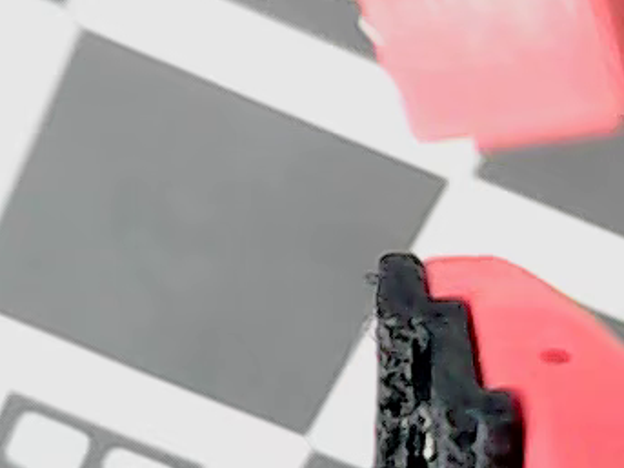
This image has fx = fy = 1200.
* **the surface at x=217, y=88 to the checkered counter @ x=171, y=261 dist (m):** 0.033
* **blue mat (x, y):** not visible
